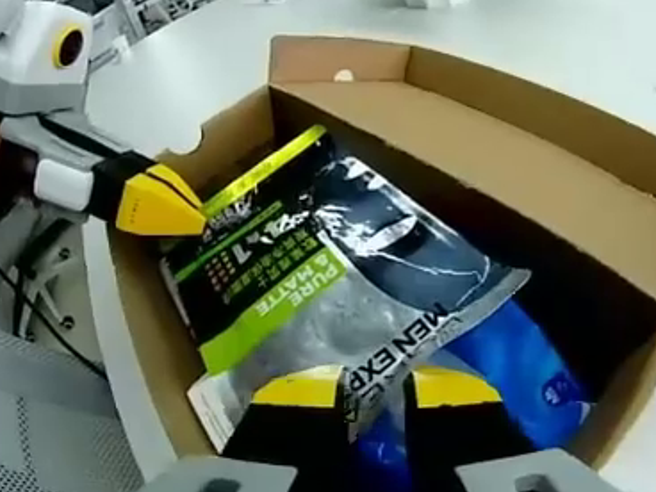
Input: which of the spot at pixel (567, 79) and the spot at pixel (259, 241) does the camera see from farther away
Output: I think the spot at pixel (567, 79).
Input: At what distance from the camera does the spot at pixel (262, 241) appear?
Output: 181 millimetres from the camera.
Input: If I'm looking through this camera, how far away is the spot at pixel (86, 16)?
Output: I'd say 156 millimetres.
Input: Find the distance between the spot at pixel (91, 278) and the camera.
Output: It's roughly 335 millimetres from the lens.
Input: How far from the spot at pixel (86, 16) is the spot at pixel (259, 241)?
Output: That's roughly 171 millimetres.
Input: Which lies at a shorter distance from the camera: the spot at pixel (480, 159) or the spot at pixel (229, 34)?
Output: Closer: the spot at pixel (480, 159)
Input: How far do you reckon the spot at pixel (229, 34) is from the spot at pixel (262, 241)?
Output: Looks like 785 millimetres.
